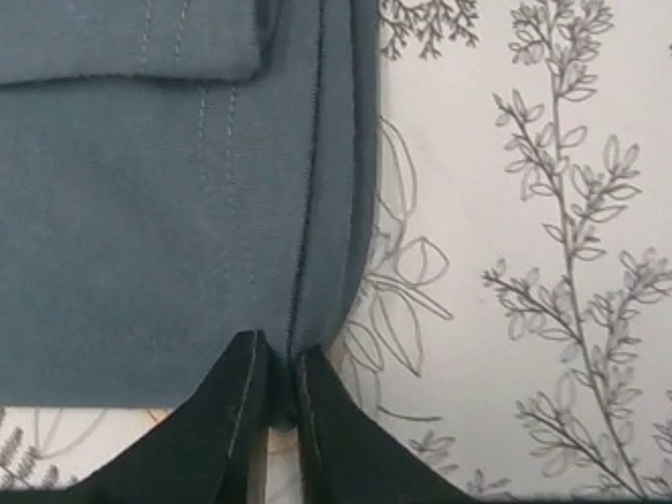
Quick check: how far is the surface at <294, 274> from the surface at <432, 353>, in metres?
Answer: 0.031
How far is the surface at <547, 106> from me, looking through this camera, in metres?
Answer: 0.149
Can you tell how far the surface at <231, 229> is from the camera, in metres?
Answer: 0.148
